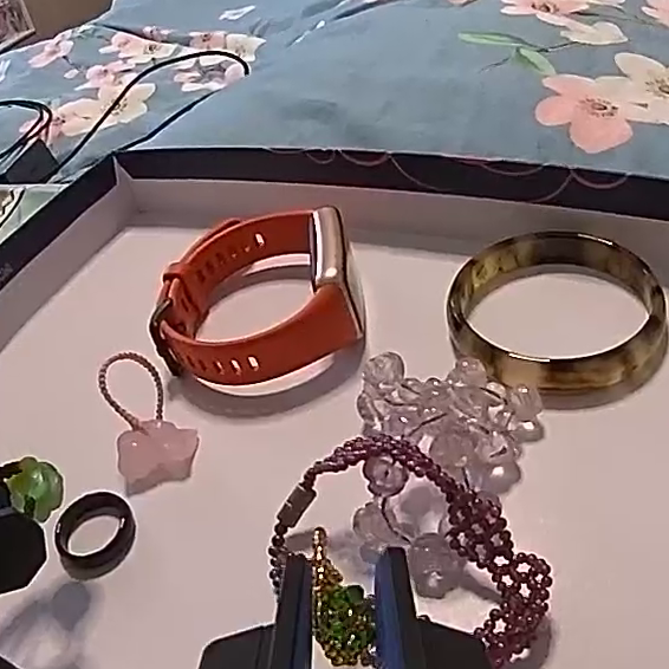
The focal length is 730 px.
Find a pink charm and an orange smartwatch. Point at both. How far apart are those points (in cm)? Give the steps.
Pink charm: pixel (153, 454), depth ≈ 19.0 cm
Orange smartwatch: pixel (330, 320), depth ≈ 19.7 cm
Offset in the image plane ≈ 6.0 cm
Depth offset = 19.7 - 19.0 = 0.7 cm
Distance = √(offset in the image plane² + depth offset²) = √(6.0² + 0.7²) = 6.0 cm
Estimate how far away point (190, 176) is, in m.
0.274
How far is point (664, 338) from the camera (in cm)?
18.0
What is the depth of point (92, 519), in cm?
18.6
